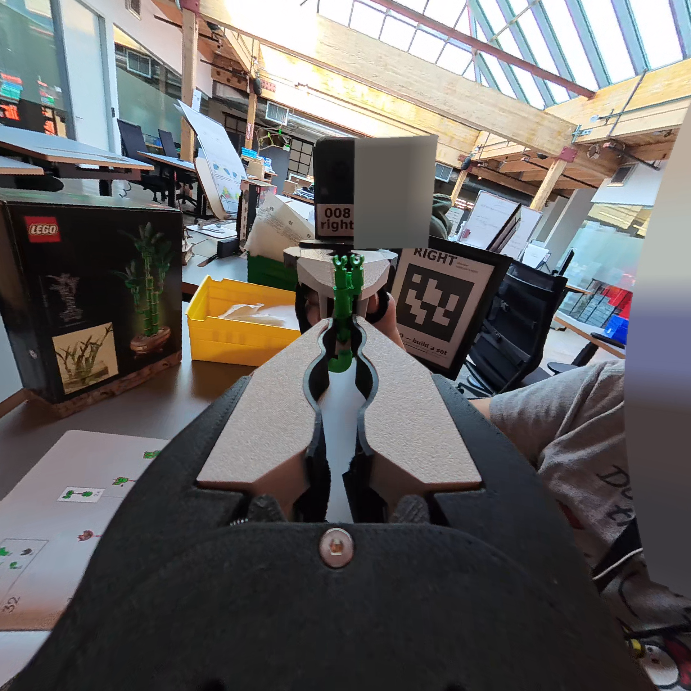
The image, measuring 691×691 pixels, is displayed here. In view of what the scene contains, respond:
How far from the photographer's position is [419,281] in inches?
26.71

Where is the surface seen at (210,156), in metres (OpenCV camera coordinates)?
(-0.558, -0.783, 1.200)

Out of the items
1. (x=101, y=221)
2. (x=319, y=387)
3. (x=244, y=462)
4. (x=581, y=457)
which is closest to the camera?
(x=244, y=462)

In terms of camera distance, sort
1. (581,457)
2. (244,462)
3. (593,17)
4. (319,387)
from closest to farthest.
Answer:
(244,462) → (319,387) → (581,457) → (593,17)

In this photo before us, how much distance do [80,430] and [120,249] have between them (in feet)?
0.77

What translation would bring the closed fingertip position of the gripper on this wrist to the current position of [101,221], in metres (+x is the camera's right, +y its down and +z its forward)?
(-0.278, -0.127, 0.178)

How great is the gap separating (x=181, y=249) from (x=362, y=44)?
6.54m

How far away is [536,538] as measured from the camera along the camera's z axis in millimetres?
55

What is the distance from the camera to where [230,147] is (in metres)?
1.39

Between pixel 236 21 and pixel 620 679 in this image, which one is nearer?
pixel 620 679

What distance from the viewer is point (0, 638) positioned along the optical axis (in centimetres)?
21.3

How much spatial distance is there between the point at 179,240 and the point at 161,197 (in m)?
4.87

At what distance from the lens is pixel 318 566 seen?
0.05 meters

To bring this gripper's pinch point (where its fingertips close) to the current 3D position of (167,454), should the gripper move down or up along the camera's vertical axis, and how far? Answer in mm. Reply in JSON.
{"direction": "down", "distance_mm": 41}

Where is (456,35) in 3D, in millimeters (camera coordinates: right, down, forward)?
(1786, -4976, 4648)

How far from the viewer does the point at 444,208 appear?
1238mm

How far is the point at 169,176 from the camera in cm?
388.2

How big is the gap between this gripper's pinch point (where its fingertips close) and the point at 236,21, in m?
7.17

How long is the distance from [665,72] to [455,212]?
13.015ft

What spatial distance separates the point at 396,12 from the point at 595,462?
6950 millimetres

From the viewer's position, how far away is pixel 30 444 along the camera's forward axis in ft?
1.11

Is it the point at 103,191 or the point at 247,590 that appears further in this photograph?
the point at 103,191

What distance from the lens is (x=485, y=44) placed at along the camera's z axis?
15.461 feet

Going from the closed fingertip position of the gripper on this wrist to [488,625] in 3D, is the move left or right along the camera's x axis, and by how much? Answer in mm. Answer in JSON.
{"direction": "right", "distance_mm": 21}

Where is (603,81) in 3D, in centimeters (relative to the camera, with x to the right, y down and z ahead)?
(438.2, -448.6, 493.3)

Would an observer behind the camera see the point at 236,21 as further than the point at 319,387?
Yes

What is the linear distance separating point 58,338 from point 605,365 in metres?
0.64
